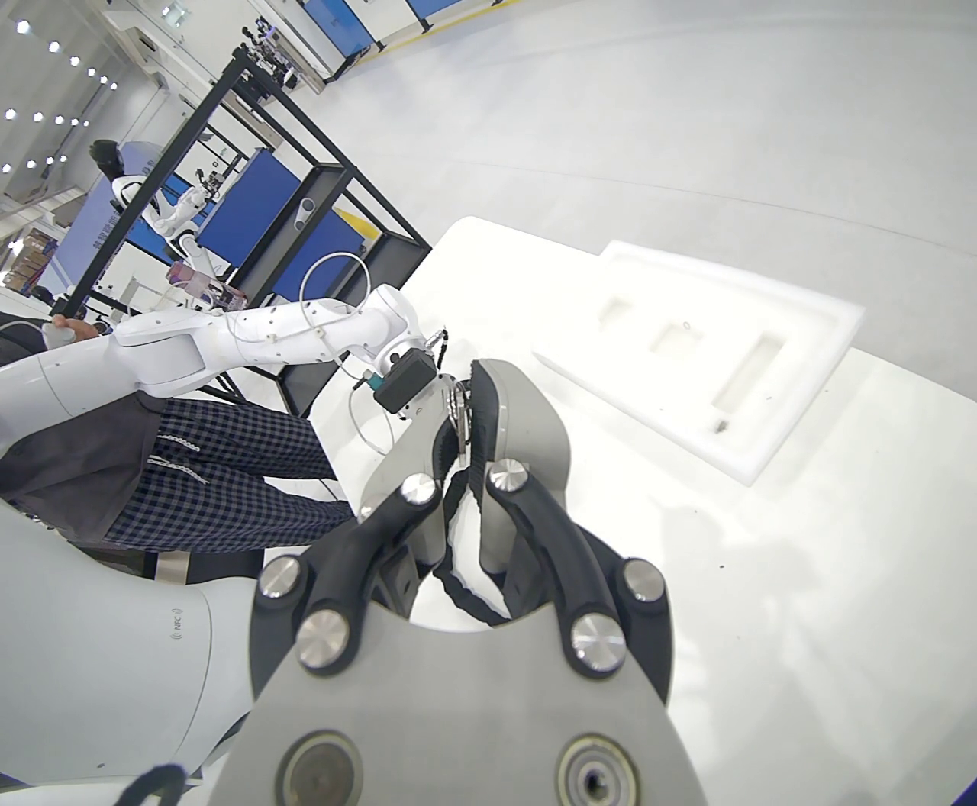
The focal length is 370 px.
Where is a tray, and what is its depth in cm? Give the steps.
Location: (703, 343)
Edge pixels: (597, 273), (811, 402)
Size in the image = √((811 - 597)² + (402 - 273)²) = 250 px
True size ≈ 29.7 cm
Depth = focal length × true size / size in the image = 370 × 29.7 / 250 = 44.0 cm
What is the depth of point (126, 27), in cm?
417.2
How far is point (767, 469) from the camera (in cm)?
34.9
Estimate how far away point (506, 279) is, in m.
0.673
